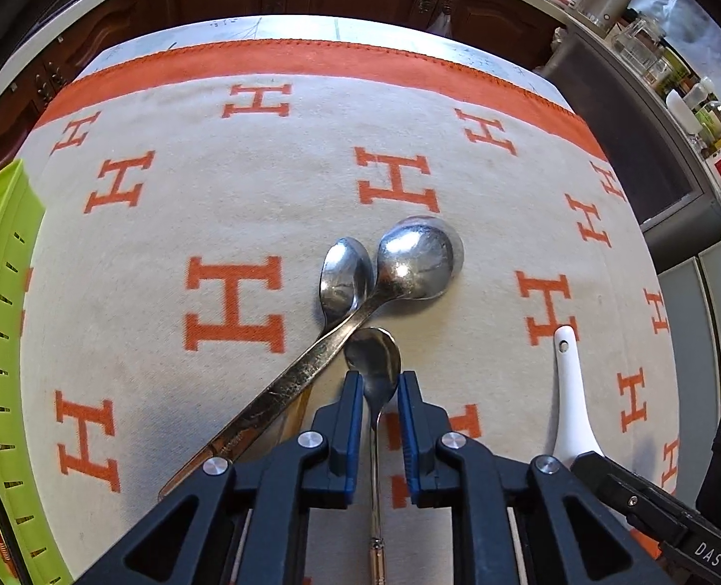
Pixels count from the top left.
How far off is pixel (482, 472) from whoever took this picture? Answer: 6.4 cm.
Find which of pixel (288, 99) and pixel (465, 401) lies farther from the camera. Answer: Pixel (288, 99).
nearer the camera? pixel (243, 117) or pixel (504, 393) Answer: Pixel (504, 393).
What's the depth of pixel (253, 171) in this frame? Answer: 15.6 cm.
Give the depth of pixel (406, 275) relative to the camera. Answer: 13.7 cm.
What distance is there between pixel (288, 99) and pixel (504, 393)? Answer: 23.0 cm.
